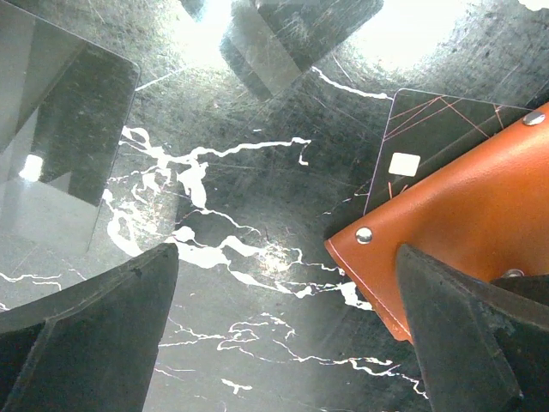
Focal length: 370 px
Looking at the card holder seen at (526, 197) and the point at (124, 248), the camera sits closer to the card holder seen at (526, 197).
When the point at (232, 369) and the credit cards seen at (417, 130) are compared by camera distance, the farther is the point at (232, 369).
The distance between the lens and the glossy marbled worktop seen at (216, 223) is 6.1 inches.
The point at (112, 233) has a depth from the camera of 6.1 inches.
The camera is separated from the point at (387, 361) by 7.4 inches.
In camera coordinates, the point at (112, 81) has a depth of 5.1 inches.
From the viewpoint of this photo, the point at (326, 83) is 5.1 inches away.
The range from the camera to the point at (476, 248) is 5.3 inches.
